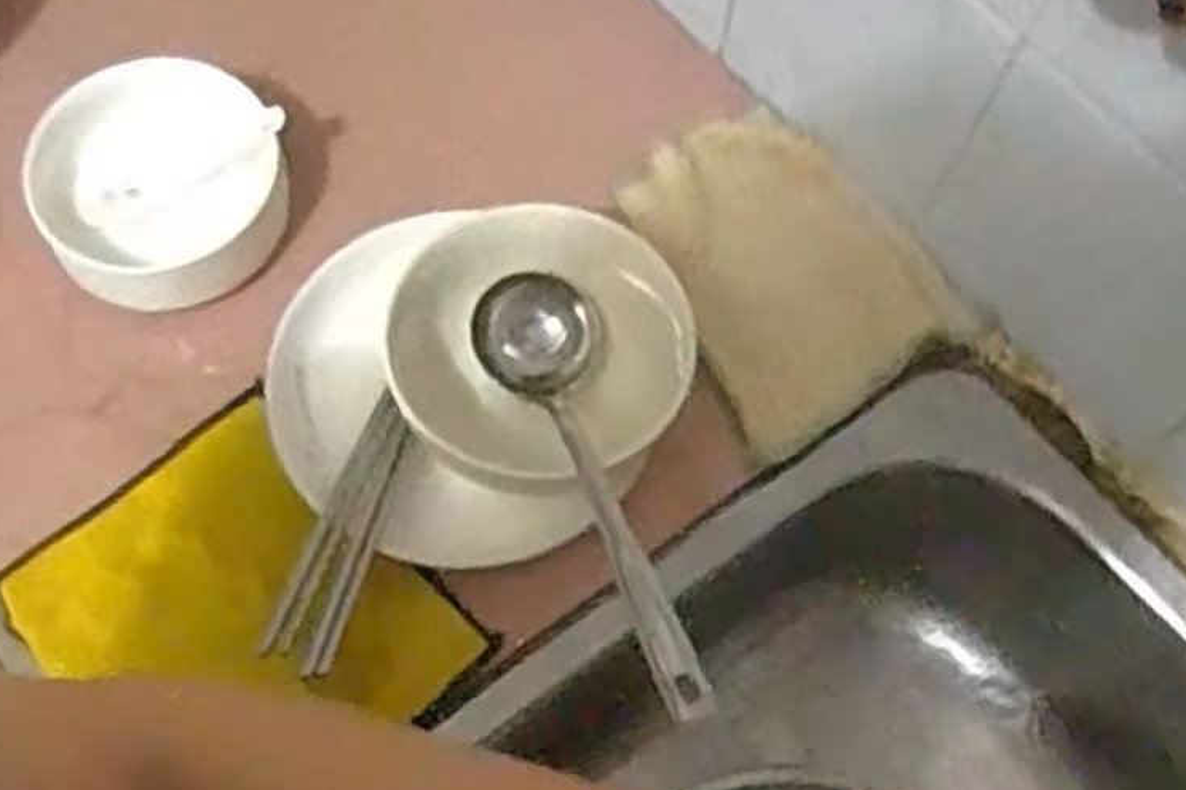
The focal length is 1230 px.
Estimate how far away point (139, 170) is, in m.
0.597
